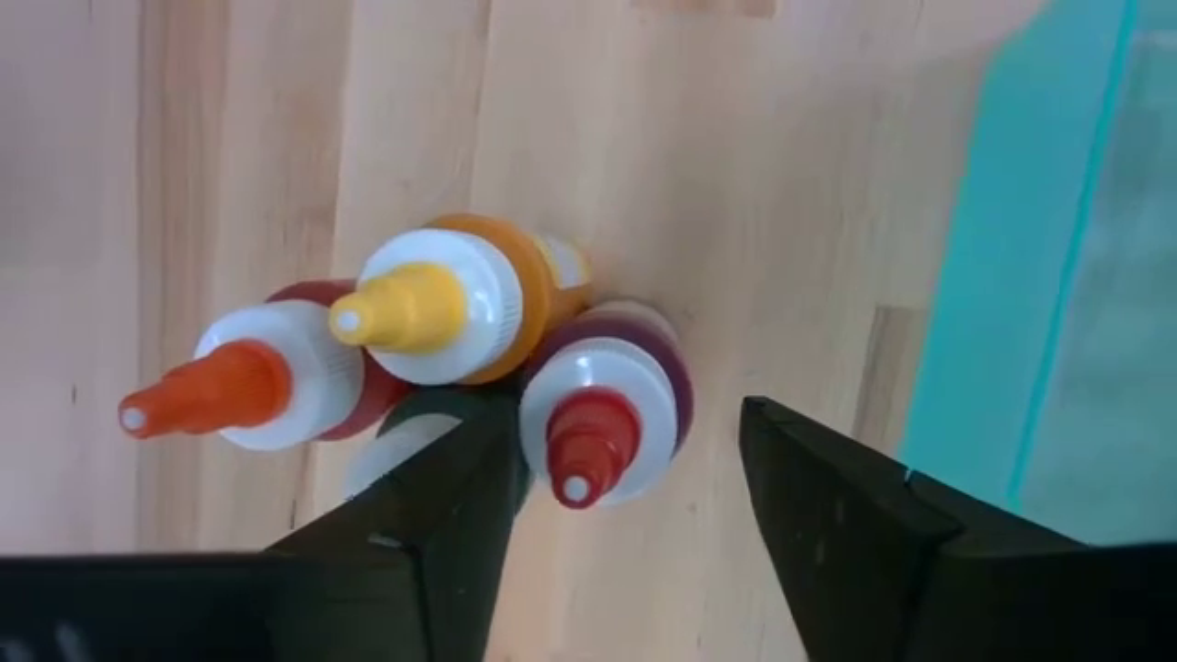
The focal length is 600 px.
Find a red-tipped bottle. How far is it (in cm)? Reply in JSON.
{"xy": [598, 414], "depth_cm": 9.3}
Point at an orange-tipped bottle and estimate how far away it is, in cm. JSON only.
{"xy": [260, 390], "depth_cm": 10.0}
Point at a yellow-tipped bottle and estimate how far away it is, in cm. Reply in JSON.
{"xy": [462, 302], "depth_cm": 9.9}
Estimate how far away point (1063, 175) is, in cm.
17.3
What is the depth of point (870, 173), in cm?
18.0
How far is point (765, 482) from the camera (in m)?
0.096
